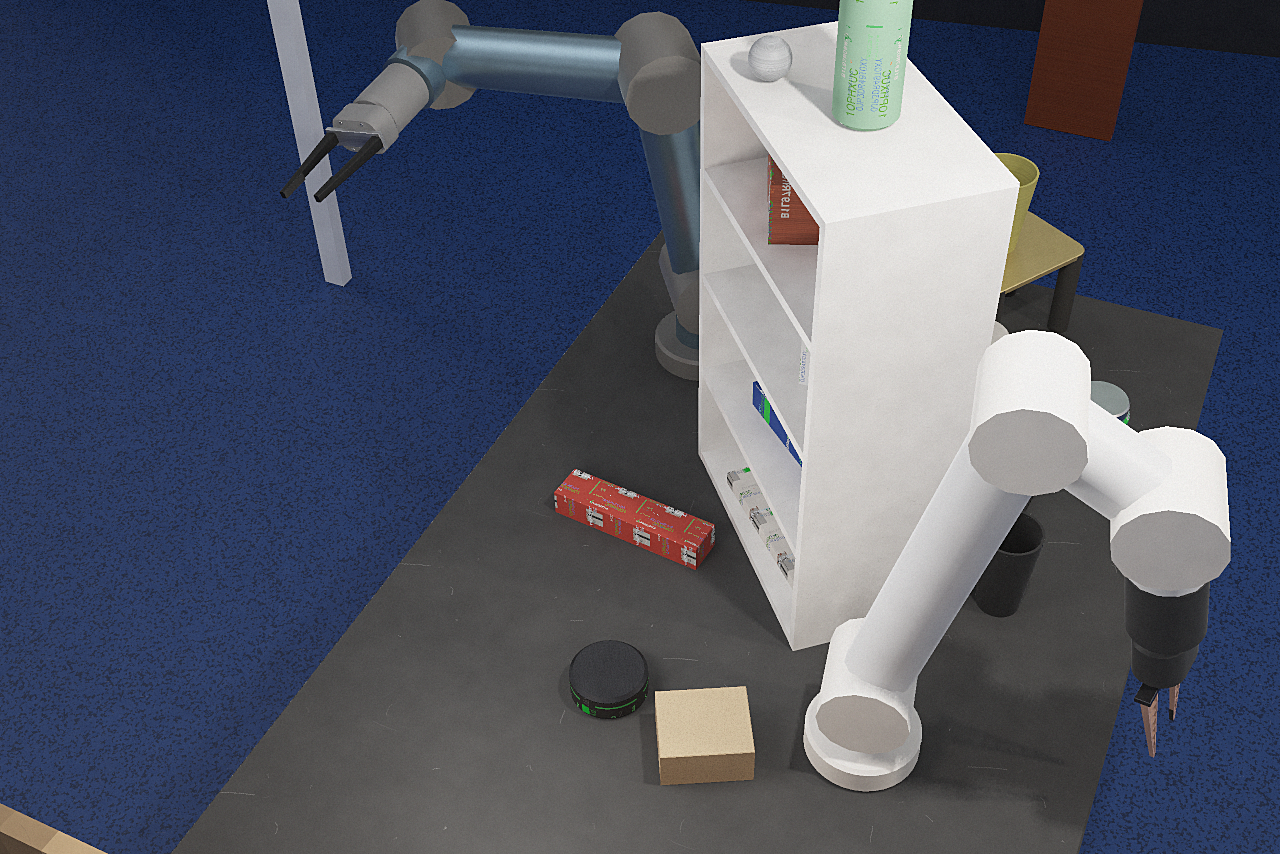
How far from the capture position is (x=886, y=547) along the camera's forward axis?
1.536 m

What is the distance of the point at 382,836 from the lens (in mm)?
1448

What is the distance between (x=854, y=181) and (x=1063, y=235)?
0.786 meters

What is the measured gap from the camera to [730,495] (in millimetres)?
1774

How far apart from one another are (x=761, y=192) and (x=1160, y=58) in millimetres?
3101

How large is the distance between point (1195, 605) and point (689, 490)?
709 mm

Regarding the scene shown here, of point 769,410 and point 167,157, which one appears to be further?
point 167,157

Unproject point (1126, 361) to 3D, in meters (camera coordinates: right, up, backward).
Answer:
(0.658, 0.089, -1.962)

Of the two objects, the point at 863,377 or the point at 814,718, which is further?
the point at 814,718

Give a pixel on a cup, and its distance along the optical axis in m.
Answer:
(1011,568), 1.570 m

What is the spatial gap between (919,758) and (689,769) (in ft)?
0.793

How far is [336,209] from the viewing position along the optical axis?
10.916 ft

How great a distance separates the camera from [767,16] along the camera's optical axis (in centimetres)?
441.7

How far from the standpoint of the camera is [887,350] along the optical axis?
134.5cm

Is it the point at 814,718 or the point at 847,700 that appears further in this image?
the point at 814,718

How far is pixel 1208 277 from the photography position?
3.400 meters

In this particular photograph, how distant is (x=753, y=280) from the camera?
5.356 ft

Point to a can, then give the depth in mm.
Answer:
[609, 679], 1542 mm

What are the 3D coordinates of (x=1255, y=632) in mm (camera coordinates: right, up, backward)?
(1111, -371, -2617)
